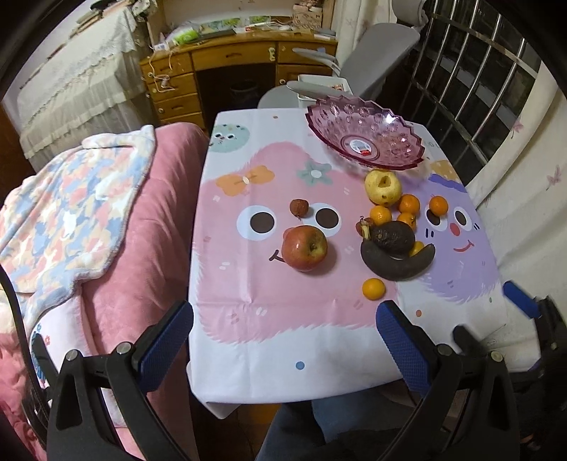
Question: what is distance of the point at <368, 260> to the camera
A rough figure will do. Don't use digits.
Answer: Three hundred twenty millimetres.

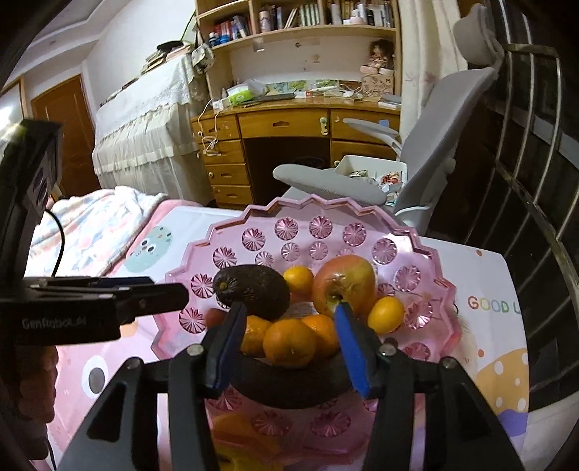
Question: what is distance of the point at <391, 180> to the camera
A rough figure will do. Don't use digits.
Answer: Six hundred eighty-eight millimetres.

